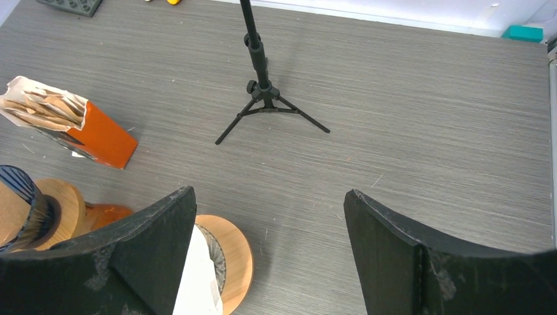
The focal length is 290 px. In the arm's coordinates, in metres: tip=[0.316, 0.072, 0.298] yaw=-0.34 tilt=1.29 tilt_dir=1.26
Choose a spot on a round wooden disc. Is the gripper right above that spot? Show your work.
Round wooden disc: at (226, 233)
Spot straight below the gripper: (290, 252)
Gap right in the picture ≈ -0.070 m
Gap up in the picture ≈ 0.013 m
Picture right, in the arm's axes = (cos(yaw), sin(yaw)) = (cos(-0.34), sin(-0.34)) = (0.943, -0.333)
Picture up, in the arm's axes = (-sin(yaw), cos(yaw)) = (0.333, 0.943)
Move = gap right · picture right + gap up · picture up = -0.070 · (0.943, -0.333) + 0.013 · (0.333, 0.943) = (-0.062, 0.036) m
Goal = tip + move = (0.316, 0.072) + (-0.062, 0.036) = (0.254, 0.108) m
Length of the move = √((-0.062)² + 0.036²) = 0.072 m
Lined up (within 0.02 m)? 0.072 ≥ 0.02, so no
